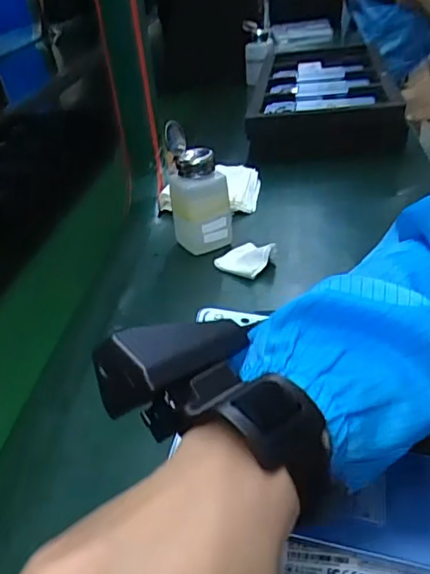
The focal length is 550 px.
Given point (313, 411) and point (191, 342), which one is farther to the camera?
point (191, 342)

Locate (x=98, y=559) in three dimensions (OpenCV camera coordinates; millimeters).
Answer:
(-34, 80, 152)

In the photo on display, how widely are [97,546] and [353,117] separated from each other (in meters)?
0.719

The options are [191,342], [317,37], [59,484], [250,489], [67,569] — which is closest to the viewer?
[67,569]

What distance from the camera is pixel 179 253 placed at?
2.012ft

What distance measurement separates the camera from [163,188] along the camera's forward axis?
0.707 metres

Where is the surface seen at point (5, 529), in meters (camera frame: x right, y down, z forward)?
(-0.130, 0.150, 0.320)

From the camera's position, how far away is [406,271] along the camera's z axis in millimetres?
279

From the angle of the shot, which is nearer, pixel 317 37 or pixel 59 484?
pixel 59 484

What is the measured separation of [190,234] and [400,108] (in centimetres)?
36.0

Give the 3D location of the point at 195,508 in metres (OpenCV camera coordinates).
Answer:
(-0.006, 0.073, 0.172)

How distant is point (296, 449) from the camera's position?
0.192 meters

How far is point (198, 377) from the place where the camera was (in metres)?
0.222

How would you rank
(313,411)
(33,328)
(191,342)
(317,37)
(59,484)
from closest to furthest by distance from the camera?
(313,411) → (191,342) → (59,484) → (33,328) → (317,37)

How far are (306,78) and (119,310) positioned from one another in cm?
63.9

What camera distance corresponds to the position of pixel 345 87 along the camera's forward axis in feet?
2.948

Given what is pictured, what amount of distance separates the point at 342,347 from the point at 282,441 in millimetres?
62

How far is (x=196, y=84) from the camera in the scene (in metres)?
1.181

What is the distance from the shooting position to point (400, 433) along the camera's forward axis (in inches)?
8.80

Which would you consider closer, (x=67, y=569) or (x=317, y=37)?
(x=67, y=569)

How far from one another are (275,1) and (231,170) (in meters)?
1.169

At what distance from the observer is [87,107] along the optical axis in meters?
1.054

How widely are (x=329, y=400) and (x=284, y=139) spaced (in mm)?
634
